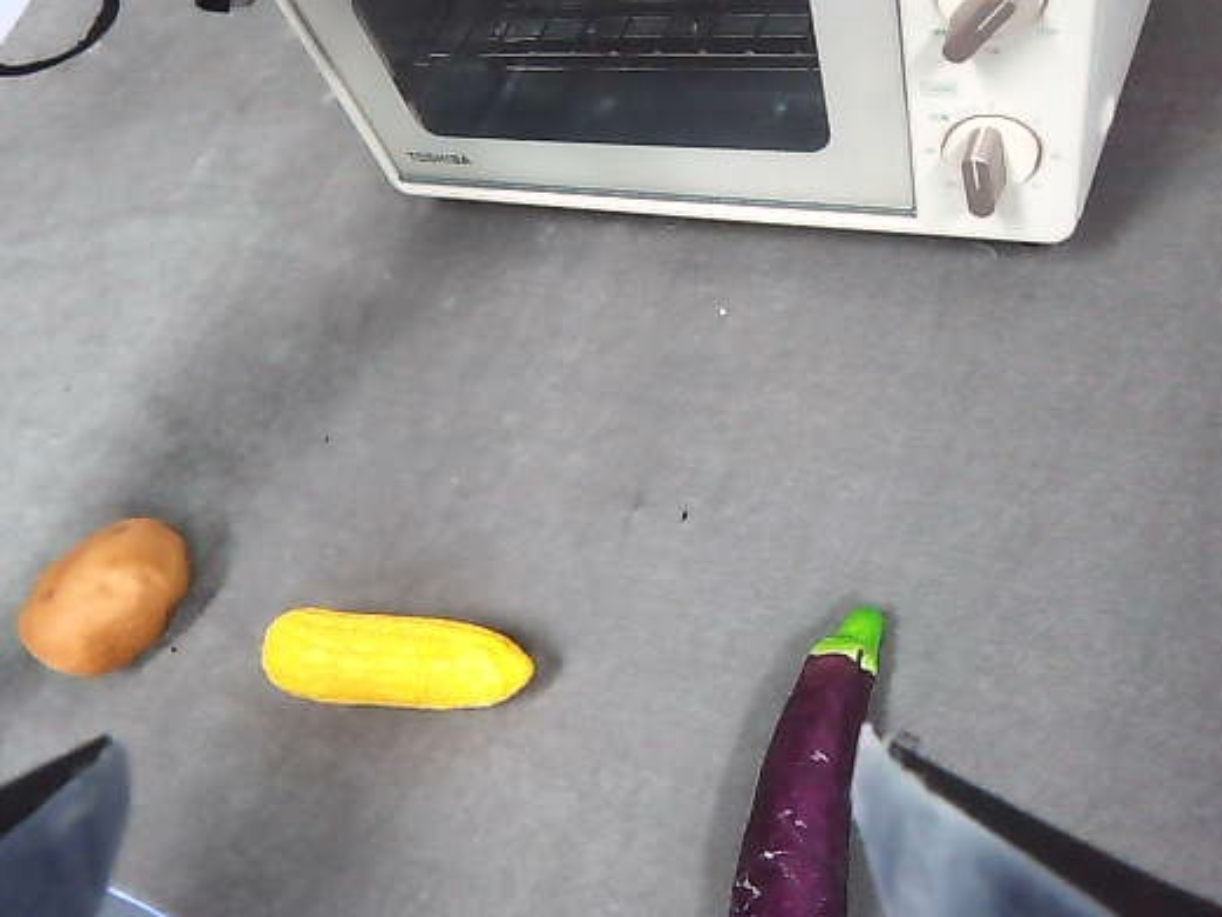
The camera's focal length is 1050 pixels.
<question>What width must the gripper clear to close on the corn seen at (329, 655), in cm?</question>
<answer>3.8 centimetres</answer>
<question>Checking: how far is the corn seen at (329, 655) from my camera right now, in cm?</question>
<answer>47.3 centimetres</answer>
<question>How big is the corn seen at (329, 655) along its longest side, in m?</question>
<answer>0.126 metres</answer>
